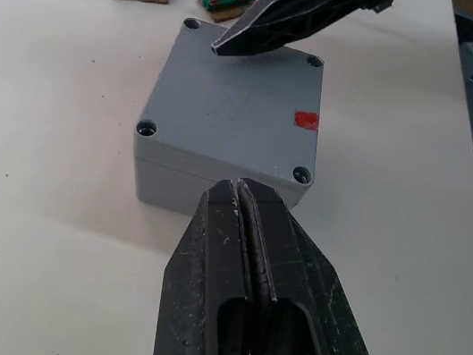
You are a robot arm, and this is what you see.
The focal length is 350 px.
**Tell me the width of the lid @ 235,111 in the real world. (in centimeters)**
Approx. 6.8 centimeters.

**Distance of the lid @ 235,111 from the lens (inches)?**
Approx. 5.6 inches.

